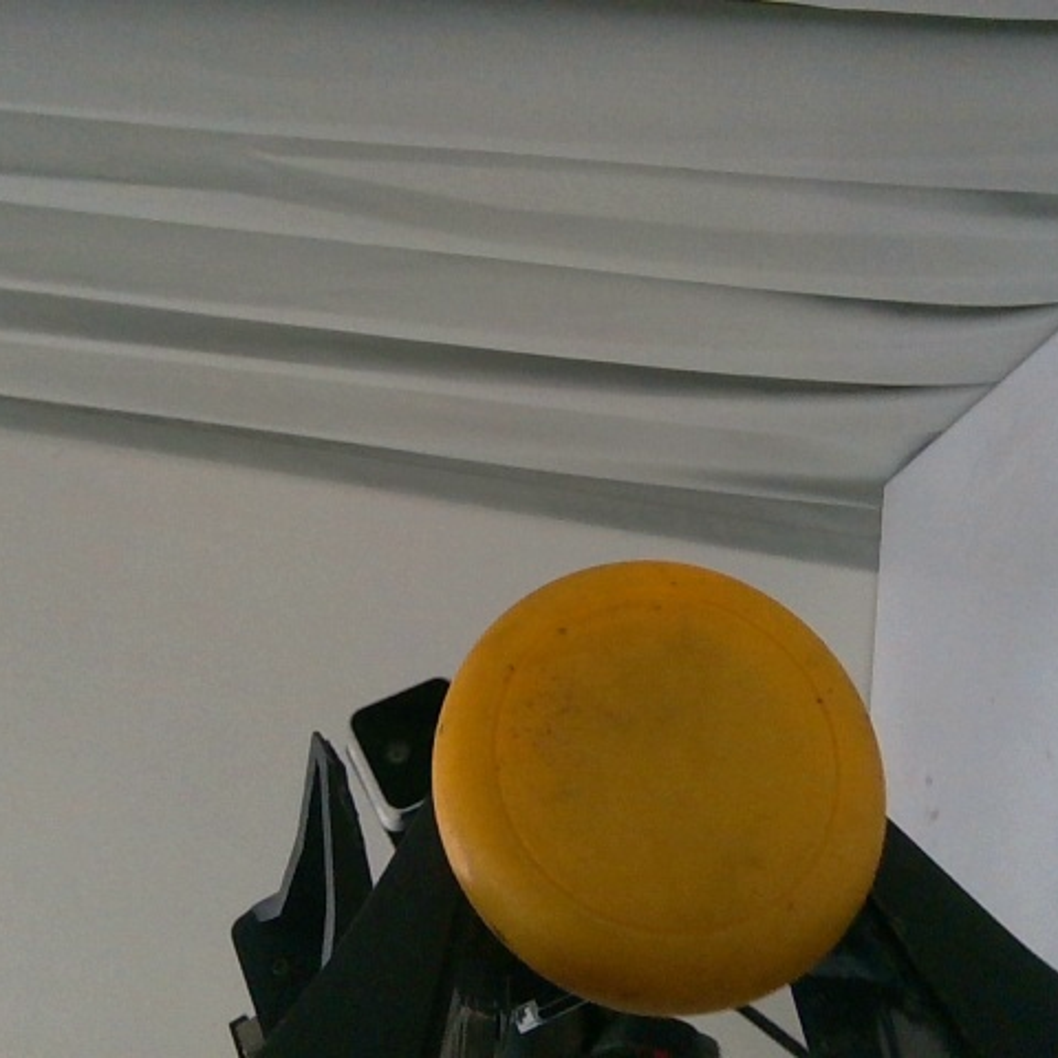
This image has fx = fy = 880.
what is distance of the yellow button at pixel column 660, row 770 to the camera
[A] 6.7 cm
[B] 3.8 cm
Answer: [A] 6.7 cm
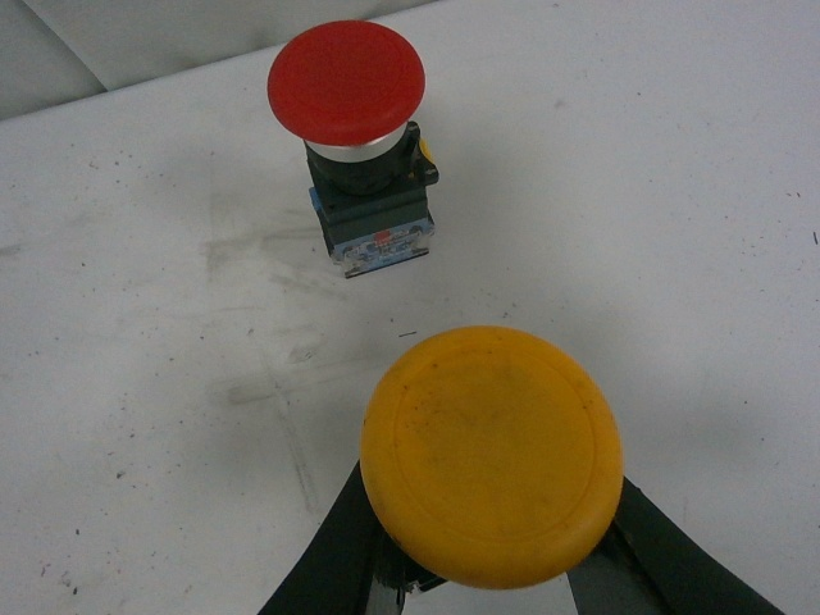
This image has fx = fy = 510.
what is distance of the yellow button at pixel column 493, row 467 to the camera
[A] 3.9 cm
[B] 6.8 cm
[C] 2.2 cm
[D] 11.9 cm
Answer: [B] 6.8 cm
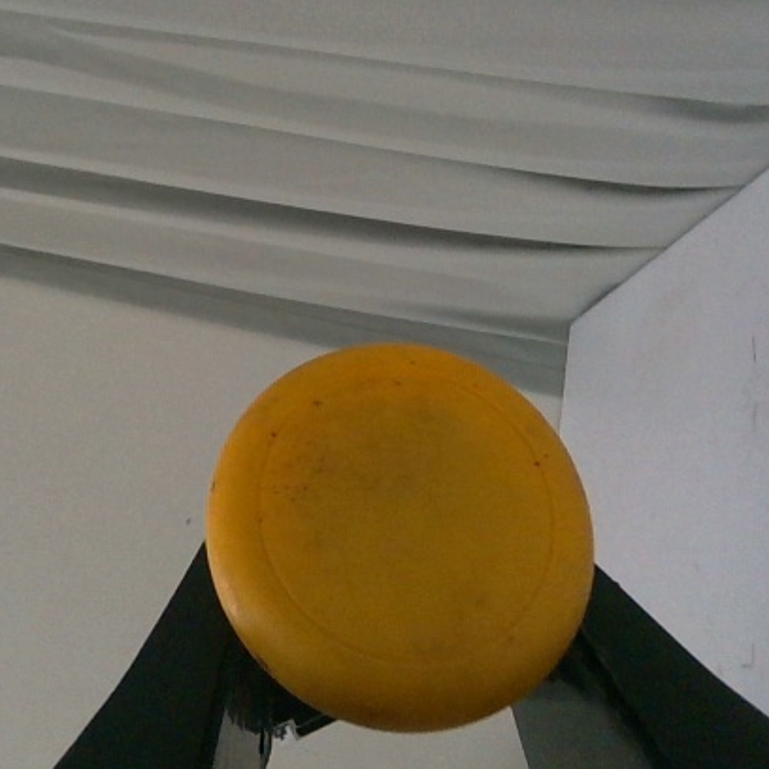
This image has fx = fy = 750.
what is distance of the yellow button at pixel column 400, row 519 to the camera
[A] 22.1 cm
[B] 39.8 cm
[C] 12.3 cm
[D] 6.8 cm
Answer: [D] 6.8 cm
